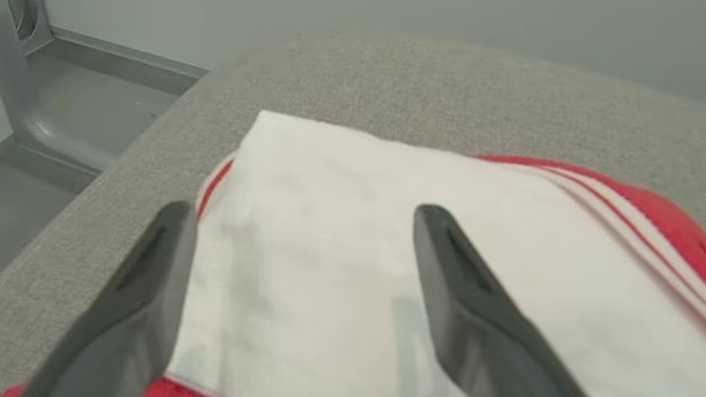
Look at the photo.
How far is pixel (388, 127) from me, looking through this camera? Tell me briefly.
Approximately 269 mm.
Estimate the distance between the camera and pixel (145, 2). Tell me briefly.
The depth is 770 mm.
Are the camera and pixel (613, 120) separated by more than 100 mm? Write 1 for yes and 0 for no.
1
